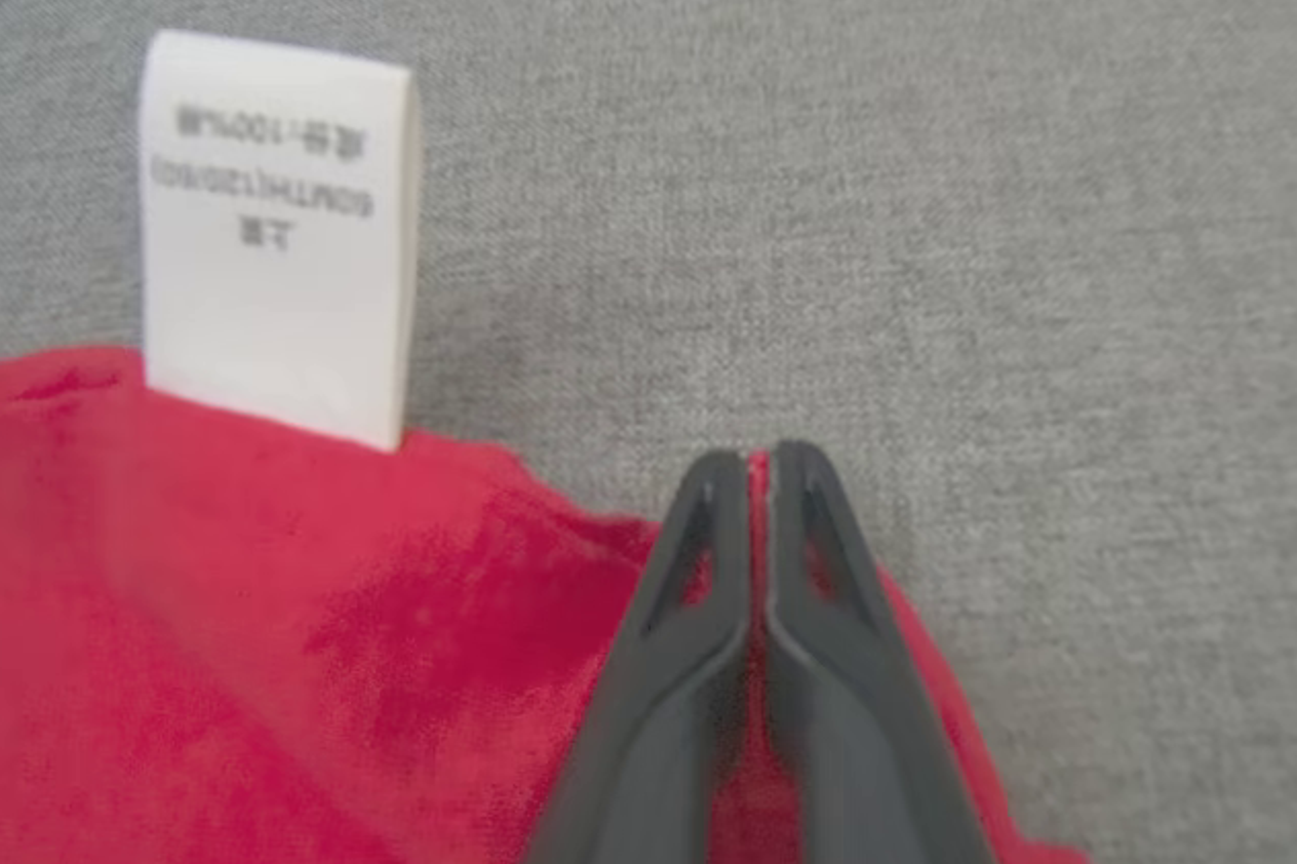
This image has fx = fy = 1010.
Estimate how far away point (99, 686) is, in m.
0.101
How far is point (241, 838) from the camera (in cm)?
9.2
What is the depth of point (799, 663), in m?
0.074
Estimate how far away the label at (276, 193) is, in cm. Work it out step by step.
True span: about 3.6 cm
Edges: (262, 415), (286, 47)
Span in pixels = sqrt((286 - 262)^2 + (415 - 47)^2) = 369 px
Distance = focal length * true span / span in pixels = 1010 * 3.6 / 369 = 9.9 cm
